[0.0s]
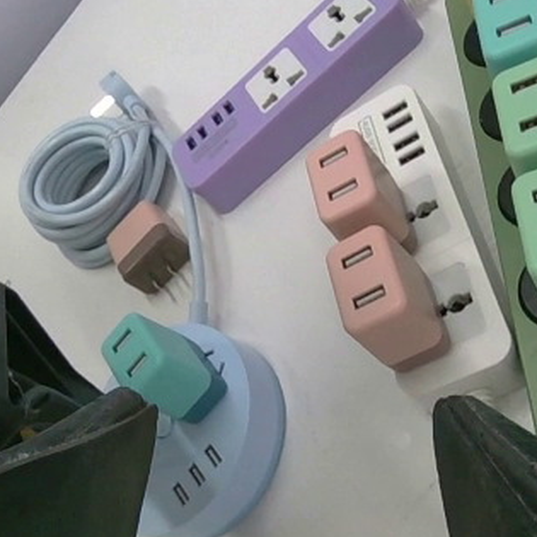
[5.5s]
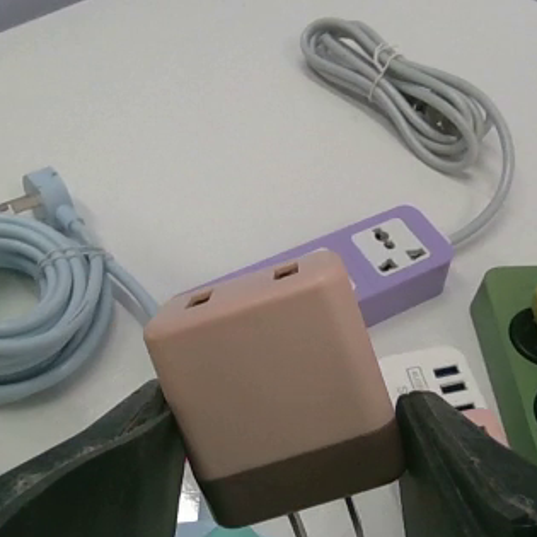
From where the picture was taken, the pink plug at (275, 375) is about 12 centimeters away.
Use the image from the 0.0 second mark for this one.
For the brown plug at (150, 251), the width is 5 centimeters.
